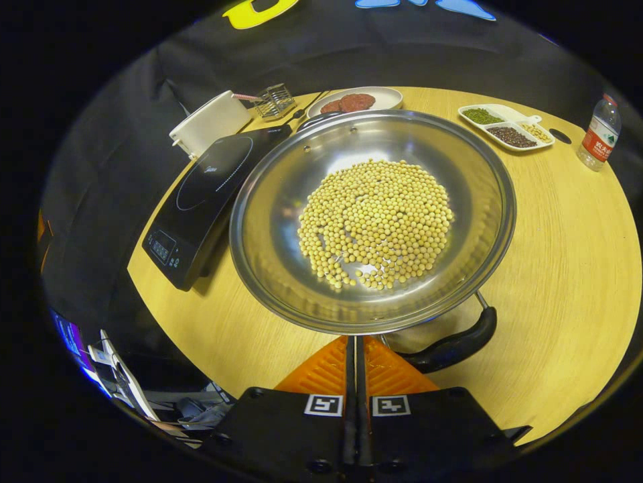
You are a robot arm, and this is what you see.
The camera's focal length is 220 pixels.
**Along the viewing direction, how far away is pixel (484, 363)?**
Roughly 4.8 inches

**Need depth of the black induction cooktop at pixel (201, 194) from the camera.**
Roughly 12.9 inches

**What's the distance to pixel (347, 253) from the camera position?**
Roughly 8.1 inches

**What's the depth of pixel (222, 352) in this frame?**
Roughly 9.2 inches

